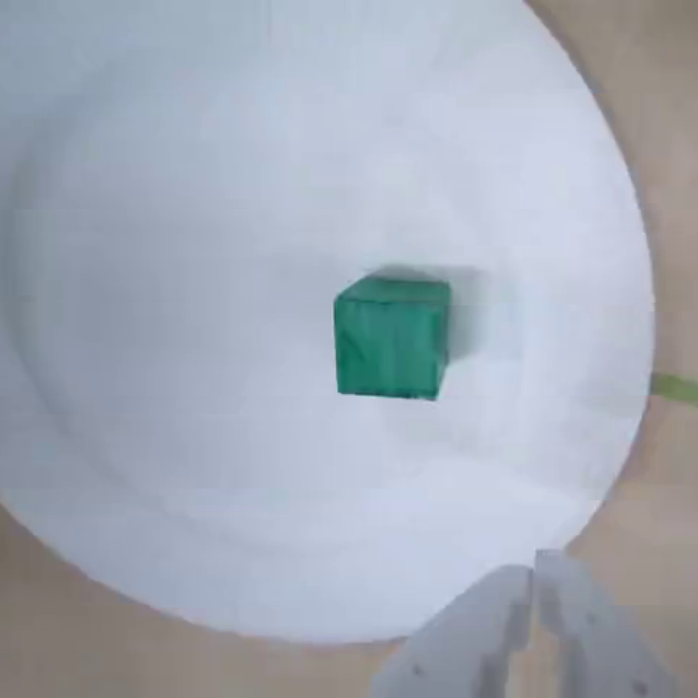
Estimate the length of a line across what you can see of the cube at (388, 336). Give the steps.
True size ≈ 2.1 cm
Edges: (335, 334), (448, 340)
Size in pixels = sqrt((448 - 335)^2 + (340 - 334)^2) = 113 px
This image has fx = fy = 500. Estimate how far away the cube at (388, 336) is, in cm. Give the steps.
Distance = focal length * true size / size in pixels = 500 * 2.1 / 113 = 9.3 cm
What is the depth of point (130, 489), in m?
0.142
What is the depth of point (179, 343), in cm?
12.4
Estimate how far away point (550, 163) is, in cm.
9.7
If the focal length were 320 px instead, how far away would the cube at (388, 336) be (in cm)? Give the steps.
Distance = focal length * true size / size in pixels = 320 * 2.1 / 113 = 5.9 cm
